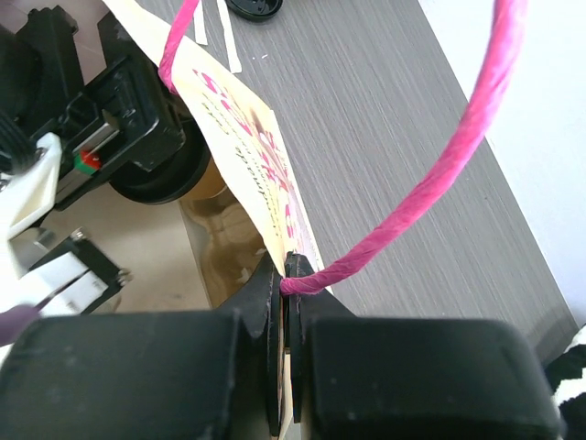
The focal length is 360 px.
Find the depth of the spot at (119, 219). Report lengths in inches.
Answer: 14.7 in.
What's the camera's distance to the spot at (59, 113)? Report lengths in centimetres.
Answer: 13.1 cm.
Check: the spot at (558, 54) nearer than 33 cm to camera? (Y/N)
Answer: N.
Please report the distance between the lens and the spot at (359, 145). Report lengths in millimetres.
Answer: 525 mm.
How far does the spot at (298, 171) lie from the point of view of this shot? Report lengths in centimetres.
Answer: 47.3 cm.
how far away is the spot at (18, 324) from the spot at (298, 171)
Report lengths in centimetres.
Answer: 39.1 cm.
